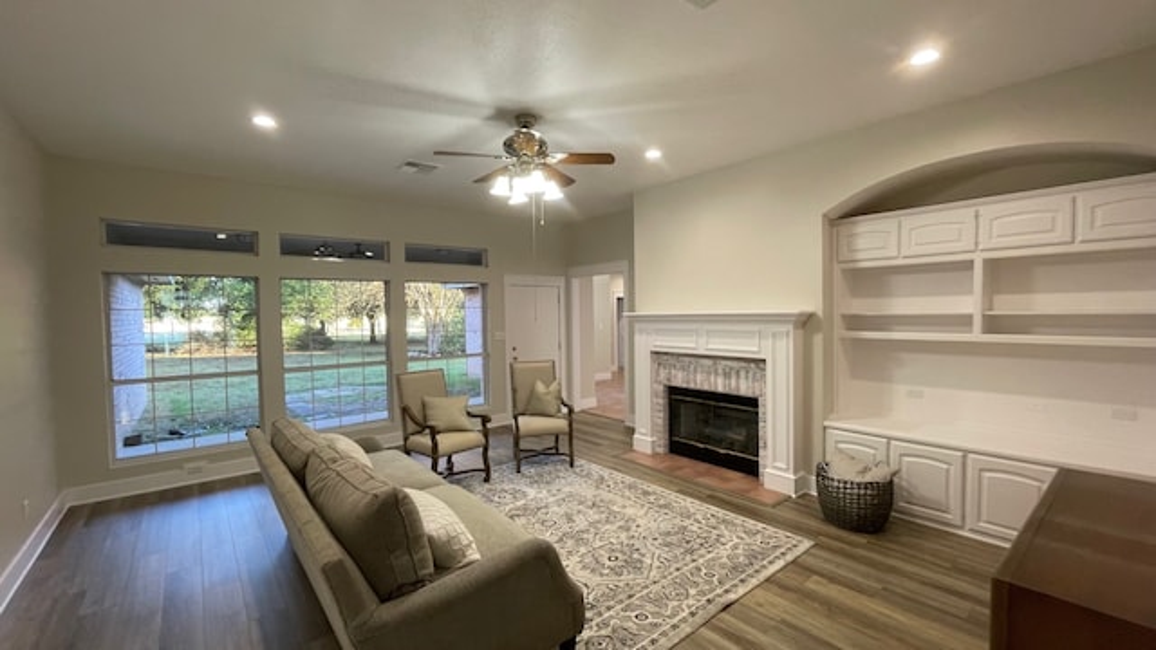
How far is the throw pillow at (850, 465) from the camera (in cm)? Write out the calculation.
Opposite edges: (826, 459), (868, 475)
Actual size ≈ 31.9 cm
Apparent size = √((868 − 826)² + (475 − 459)²) = 45 px
Focal length ≈ 480 px
Depth = focal length × actual size / apparent size = 480 × 31.9 / 45 = 340.3 cm
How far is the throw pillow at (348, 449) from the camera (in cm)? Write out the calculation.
Opposite edges: (321, 435), (373, 463)
Actual size ≈ 36.2 cm
Apparent size = √((373 − 321)² + (463 − 435)²) = 59 px
Depth = focal length × actual size / apparent size = 480 × 36.2 / 59 = 294.5 cm
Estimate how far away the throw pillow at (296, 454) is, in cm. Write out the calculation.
Opposite edges: (318, 432), (298, 481)
Actual size ≈ 28.4 cm
Apparent size = √((318 − 298)² + (481 − 432)²) = 53 px
Depth = focal length × actual size / apparent size = 480 × 28.4 / 53 = 257.2 cm
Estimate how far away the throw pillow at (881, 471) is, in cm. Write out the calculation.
Opposite edges: (864, 473), (898, 473)
Actual size ≈ 23.2 cm
Apparent size = 898 − 864 = 34 px
Depth = focal length × actual size / apparent size = 480 × 23.2 / 34 = 327.5 cm
